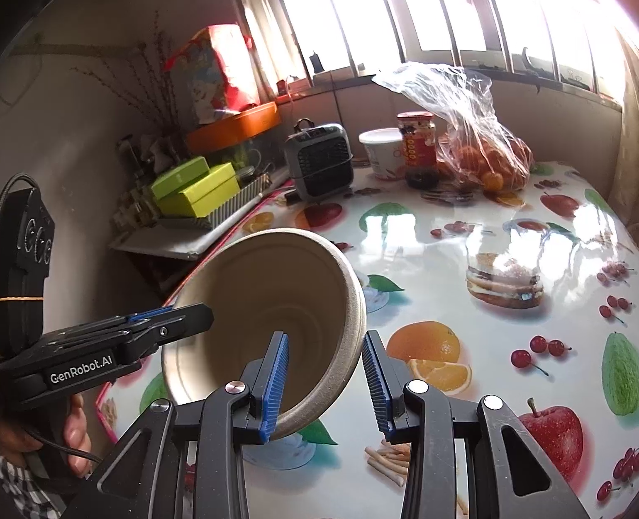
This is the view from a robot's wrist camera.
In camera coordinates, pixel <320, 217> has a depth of 17 in.
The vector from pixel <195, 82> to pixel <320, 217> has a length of 24 in.
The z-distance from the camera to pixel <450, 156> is 16 in.
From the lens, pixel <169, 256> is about 22 in away.
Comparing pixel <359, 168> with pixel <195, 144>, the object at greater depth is pixel <195, 144>.
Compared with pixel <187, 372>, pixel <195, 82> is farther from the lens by 17 in.
